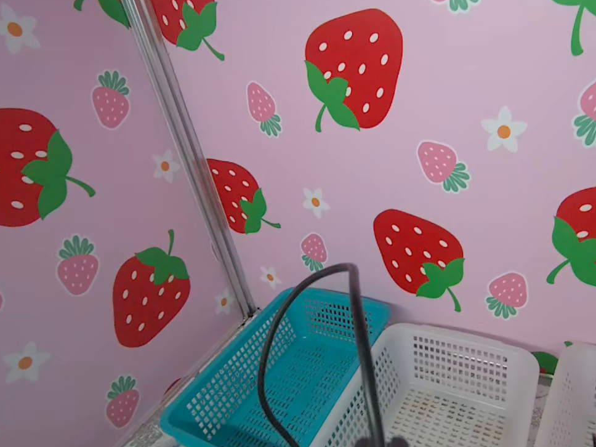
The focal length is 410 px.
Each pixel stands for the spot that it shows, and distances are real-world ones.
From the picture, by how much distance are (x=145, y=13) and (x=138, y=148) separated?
0.232m

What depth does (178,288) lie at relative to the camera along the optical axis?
38.29 inches

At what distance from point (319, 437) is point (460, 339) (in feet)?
0.868

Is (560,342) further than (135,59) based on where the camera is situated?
No

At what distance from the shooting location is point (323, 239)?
0.866 meters

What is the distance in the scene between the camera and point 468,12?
515mm

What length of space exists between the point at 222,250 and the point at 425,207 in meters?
0.532

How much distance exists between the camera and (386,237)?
0.765 m

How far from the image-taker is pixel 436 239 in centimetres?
69.9

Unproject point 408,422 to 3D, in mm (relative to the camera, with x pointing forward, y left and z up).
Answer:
(660, -186, -309)

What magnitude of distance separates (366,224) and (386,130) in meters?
0.186

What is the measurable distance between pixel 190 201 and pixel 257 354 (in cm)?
35.0

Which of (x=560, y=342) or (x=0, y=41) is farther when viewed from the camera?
(x=0, y=41)

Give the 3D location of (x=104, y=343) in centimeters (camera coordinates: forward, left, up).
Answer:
(85.6, 34.4, -20.9)

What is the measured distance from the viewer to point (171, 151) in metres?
0.934

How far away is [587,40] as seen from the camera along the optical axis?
0.442 meters

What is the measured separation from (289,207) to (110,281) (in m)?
0.351

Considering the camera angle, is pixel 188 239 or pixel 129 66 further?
pixel 188 239

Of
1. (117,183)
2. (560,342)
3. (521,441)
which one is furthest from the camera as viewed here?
(117,183)

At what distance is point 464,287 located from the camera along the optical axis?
70.4 centimetres

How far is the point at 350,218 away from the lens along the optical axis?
79.9cm

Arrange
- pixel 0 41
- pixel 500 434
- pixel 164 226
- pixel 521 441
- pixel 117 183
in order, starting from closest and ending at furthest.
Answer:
1. pixel 521 441
2. pixel 500 434
3. pixel 0 41
4. pixel 117 183
5. pixel 164 226

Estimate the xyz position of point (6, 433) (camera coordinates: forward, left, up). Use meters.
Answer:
(0.750, 0.439, -0.307)
